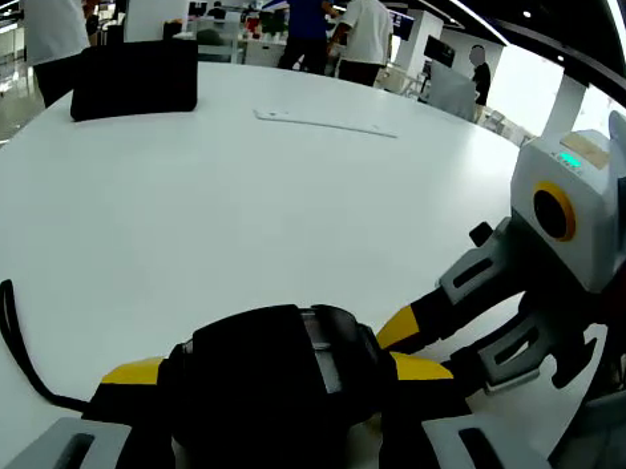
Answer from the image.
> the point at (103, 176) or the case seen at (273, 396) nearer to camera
the case seen at (273, 396)
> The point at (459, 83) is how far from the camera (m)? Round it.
1.61m
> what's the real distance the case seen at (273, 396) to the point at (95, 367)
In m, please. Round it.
0.13m
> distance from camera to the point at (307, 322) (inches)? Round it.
3in
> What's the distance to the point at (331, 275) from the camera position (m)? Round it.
0.21m
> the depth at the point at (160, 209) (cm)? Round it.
22cm
